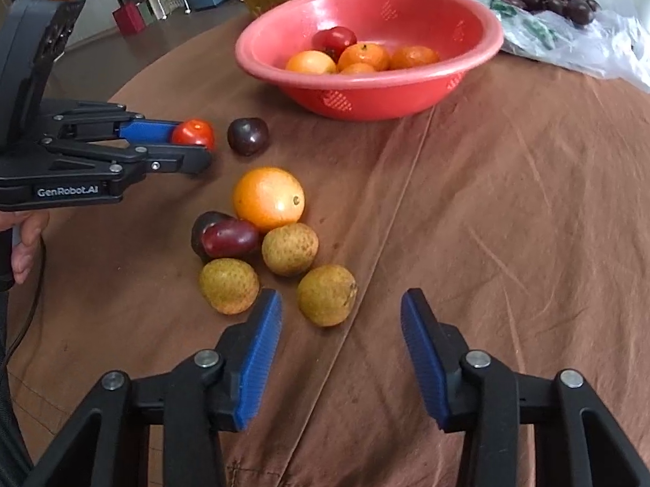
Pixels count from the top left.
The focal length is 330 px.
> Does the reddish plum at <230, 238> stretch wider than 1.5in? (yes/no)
no
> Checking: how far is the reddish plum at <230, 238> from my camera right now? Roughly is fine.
15cm
